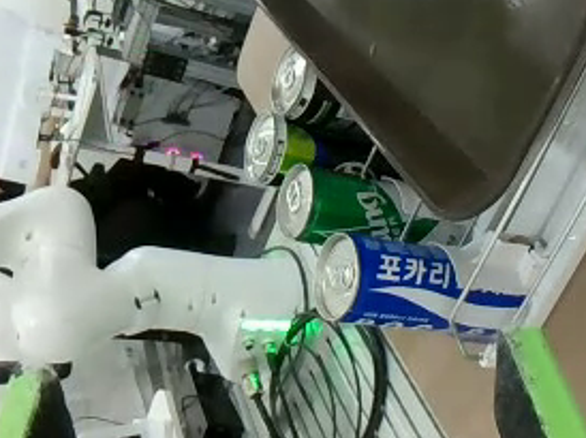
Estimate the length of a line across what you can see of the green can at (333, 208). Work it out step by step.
Real span: about 10.9 cm
Edges: (278, 199), (434, 227)
Span in pixels = sqrt((434 - 278)^2 + (227 - 199)^2) = 158 px
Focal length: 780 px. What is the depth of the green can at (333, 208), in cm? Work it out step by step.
Distance from the camera = focal length * real span / span in pixels = 780 * 10.9 / 158 = 53.8 cm
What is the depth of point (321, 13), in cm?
52.1
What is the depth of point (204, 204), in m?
3.525
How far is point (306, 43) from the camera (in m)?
0.483
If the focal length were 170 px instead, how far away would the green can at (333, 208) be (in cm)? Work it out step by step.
Distance from the camera = focal length * real span / span in pixels = 170 * 10.9 / 158 = 11.7 cm
